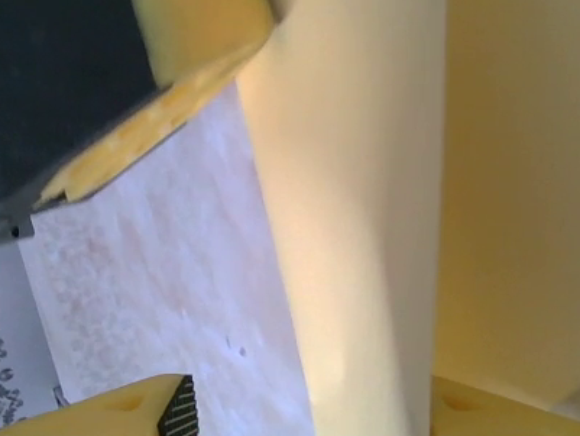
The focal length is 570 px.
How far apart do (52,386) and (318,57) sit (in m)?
0.629

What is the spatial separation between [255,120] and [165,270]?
0.358 feet

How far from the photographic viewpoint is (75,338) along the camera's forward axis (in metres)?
0.448

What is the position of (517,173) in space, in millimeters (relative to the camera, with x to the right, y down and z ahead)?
(37, -7, 91)

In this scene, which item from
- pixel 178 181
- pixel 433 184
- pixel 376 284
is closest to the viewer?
pixel 433 184

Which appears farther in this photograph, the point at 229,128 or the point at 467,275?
the point at 229,128

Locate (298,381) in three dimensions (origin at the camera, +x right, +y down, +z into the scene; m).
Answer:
(0.003, 0.049, 0.173)

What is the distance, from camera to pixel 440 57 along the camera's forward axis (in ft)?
0.314

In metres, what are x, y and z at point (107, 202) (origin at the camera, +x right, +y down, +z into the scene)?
(-0.088, -0.008, 0.276)

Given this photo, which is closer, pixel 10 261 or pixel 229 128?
pixel 229 128

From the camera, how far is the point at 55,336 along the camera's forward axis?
1.719 feet

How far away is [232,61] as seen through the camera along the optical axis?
0.115m

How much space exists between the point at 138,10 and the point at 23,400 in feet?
2.090

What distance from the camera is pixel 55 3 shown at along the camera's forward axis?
9.2 cm

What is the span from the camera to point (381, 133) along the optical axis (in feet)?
0.371

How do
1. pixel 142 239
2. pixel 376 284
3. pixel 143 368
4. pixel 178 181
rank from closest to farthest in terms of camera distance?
pixel 376 284
pixel 178 181
pixel 142 239
pixel 143 368

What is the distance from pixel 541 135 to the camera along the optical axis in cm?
8.6

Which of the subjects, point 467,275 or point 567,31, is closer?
point 567,31

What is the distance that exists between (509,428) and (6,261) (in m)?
0.621

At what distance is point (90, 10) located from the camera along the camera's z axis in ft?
0.307

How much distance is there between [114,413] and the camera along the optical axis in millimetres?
78

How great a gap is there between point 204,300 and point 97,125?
5.06 inches

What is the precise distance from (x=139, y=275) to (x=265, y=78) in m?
0.157
